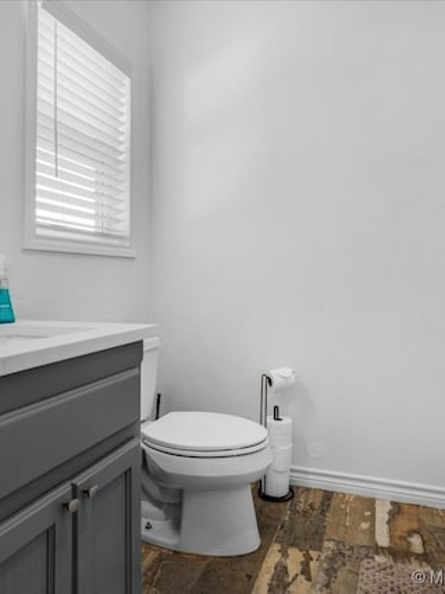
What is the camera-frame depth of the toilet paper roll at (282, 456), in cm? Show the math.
Edges: (281, 445), (281, 472)
Physical size across the line of sight ~ 11.7 cm
Size in the image = 472 - 445 = 27 px
Focal length ~ 480 px
Distance from the camera = focal length * physical size / size in the image = 480 * 11.7 / 27 = 208.0 cm
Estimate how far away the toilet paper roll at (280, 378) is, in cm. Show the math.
Edges: (264, 374), (296, 374)
Physical size across the line of sight ~ 14.1 cm
Size in the image = 296 - 264 = 32 px
Distance from the camera = focal length * physical size / size in the image = 480 * 14.1 / 32 = 211.5 cm
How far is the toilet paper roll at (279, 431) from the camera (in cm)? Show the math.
Edges: (281, 417), (281, 446)
Physical size across the line of sight ~ 13.0 cm
Size in the image = 446 - 417 = 29 px
Distance from the camera = focal length * physical size / size in the image = 480 * 13.0 / 29 = 215.2 cm
